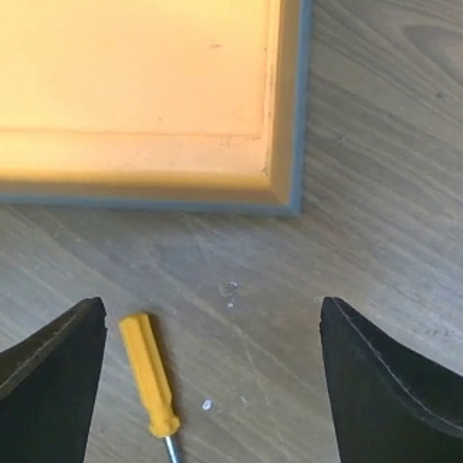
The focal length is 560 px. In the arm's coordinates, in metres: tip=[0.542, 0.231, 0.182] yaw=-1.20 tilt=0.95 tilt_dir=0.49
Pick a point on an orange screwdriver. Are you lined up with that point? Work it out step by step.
Orange screwdriver: at (137, 333)
Going straight down, the gripper lands at: (271, 291)
Gap right in the picture: about -0.073 m
Gap up in the picture: about -0.021 m
Picture right, in the arm's axes = (cos(yaw), sin(yaw)) = (cos(-1.20), sin(-1.20)) = (0.362, -0.932)
Picture up, in the arm's axes = (-sin(yaw), cos(yaw)) = (0.932, 0.362)
Move = gap right * picture right + gap up * picture up = -0.073 * (0.362, -0.932) + (-0.021) * (0.932, 0.362) = (-0.046, 0.060) m
New position = tip + move = (0.542, 0.231) + (-0.046, 0.060) = (0.496, 0.291) m
Length of the move = sqrt((-0.046)^2 + 0.060^2) = 0.076 m
Lined up (within 0.02 m)? 0.076 >= 0.02, so no
